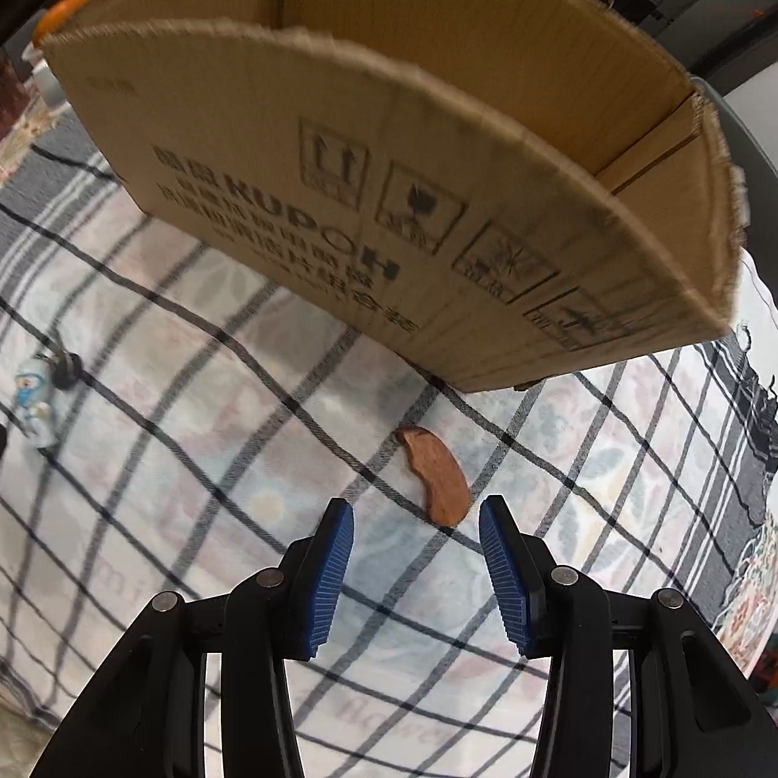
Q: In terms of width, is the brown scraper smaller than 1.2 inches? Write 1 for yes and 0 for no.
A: 1
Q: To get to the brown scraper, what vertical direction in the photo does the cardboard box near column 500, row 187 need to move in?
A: down
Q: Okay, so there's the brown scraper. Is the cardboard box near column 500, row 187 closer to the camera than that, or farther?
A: closer
